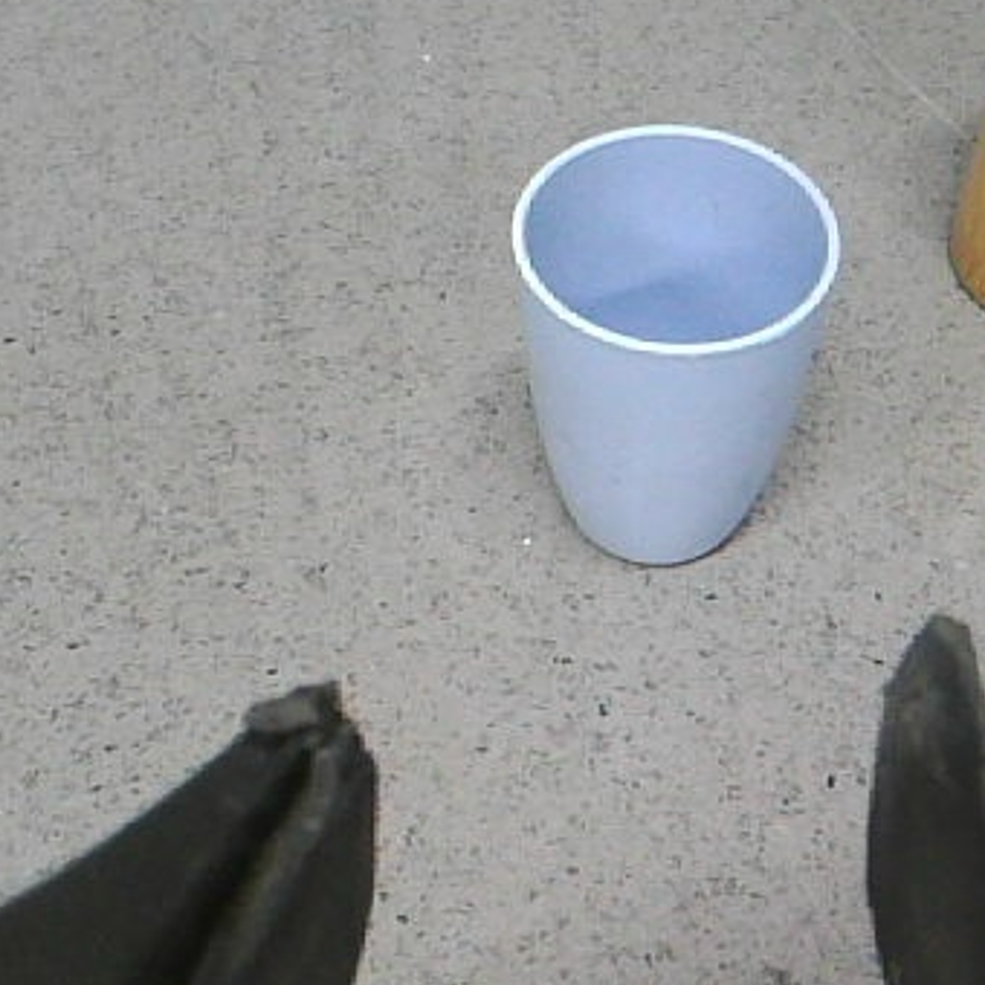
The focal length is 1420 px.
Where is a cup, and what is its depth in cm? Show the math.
Pixel: (679, 253)
Endpoints: (662, 126), (713, 546)
Size in the image = √((713 - 662)² + (546 - 126)²) = 423 px
Physical size ≈ 11.5 cm
Distance from the camera = focal length · physical size / size in the image = 1420 · 11.5 / 423 = 38.6 cm
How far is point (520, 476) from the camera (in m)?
0.423
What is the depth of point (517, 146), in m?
0.518
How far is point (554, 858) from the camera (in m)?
0.351
